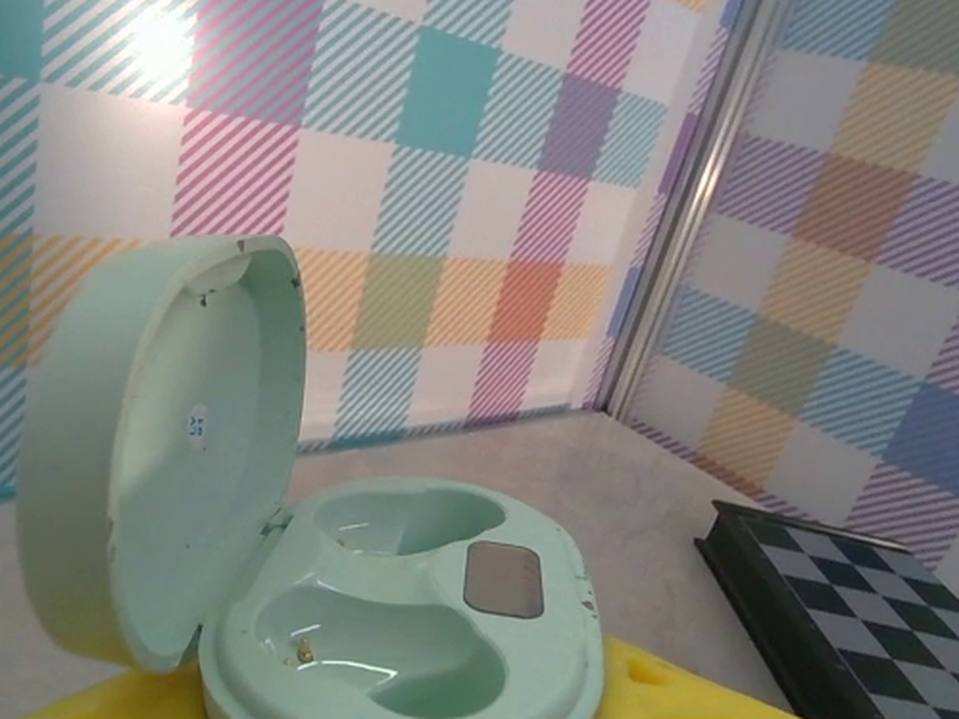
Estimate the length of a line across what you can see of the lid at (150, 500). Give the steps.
Actual size ≈ 3.8 cm
Opposite edges: (126, 662), (190, 236)
Size in pixels = √((190 − 126)² + (662 − 236)²) = 431 px
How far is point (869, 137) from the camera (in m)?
0.737
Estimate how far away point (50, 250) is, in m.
0.465
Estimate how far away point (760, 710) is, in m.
0.070
